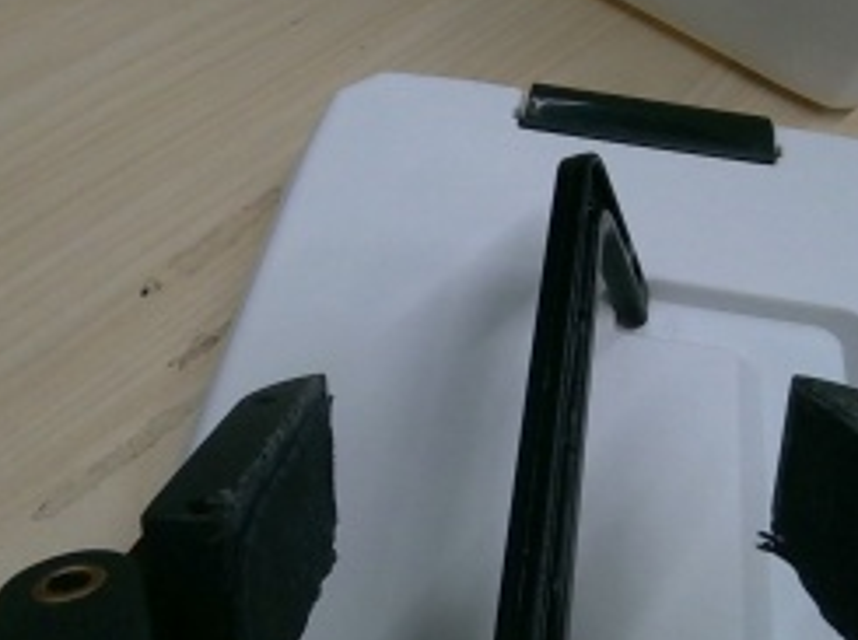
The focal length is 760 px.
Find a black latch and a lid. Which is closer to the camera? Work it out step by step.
Black latch: pixel (649, 124), depth ~ 20.2 cm
Lid: pixel (418, 253), depth ~ 18.1 cm
Compare the depths: 18.1 < 20.2
Answer: lid
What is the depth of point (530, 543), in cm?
10.3
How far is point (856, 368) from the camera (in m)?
0.17
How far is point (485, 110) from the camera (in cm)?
20.6
